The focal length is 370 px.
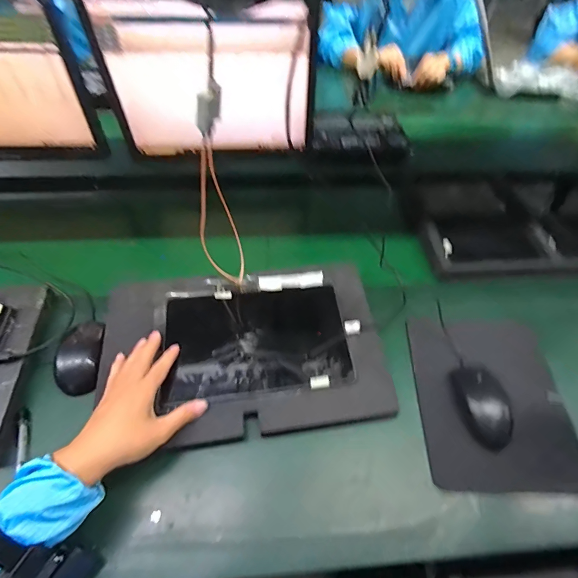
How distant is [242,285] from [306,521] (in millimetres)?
339

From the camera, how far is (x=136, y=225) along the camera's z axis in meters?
0.885

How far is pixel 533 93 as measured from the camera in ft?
3.735

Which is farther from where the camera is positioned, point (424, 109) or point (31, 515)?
point (424, 109)

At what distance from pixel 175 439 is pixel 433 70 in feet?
3.777

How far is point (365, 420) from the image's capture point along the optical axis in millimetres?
472

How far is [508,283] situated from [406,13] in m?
1.026

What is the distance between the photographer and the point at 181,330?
534 mm

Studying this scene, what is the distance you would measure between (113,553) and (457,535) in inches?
14.92

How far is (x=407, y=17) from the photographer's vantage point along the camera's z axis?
1220 millimetres

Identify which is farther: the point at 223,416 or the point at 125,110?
the point at 125,110

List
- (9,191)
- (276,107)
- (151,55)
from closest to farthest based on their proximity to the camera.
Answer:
(151,55)
(276,107)
(9,191)

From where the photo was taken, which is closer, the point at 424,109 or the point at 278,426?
the point at 278,426

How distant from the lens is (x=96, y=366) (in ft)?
1.697

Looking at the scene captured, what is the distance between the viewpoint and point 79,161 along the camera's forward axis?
78.4 cm

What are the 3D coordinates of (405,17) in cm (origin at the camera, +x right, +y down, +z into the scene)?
(37.7, -87.1, 121.9)

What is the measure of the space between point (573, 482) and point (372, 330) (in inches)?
12.40

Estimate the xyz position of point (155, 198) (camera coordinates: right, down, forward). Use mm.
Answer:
(-298, -201, 862)

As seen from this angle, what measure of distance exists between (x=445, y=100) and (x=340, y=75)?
12.47 inches

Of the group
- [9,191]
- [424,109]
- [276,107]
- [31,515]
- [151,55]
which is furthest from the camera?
[424,109]

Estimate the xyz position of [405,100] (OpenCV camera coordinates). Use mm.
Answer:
(354, -565, 1133)

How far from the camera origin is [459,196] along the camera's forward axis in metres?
0.830

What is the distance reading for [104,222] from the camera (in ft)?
2.825
